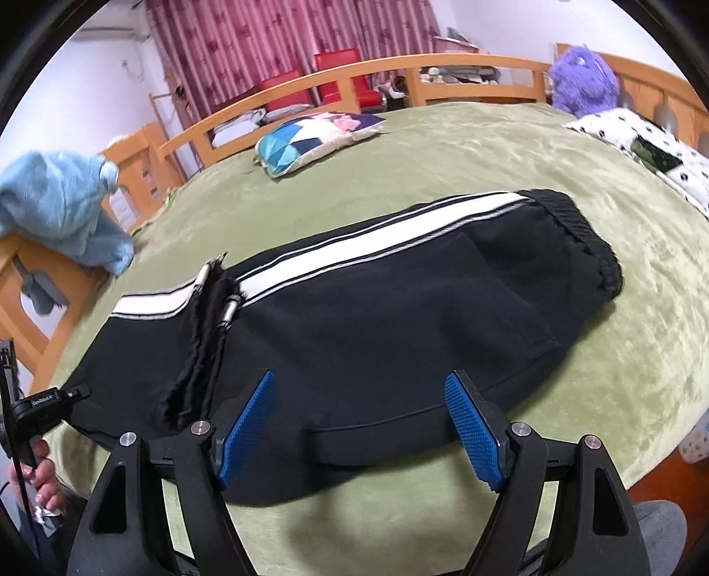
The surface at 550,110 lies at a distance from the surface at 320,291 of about 1.31 meters.
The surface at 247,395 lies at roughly 0.09 meters from the camera.
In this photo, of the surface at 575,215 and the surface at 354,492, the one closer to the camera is the surface at 354,492.
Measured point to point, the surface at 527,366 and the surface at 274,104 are 2.35 meters apart.
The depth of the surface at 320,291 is 0.25 meters.
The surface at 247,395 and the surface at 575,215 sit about 0.29 meters from each other.
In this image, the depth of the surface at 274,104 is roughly 1.67 meters.
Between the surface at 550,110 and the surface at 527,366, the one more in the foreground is the surface at 527,366.
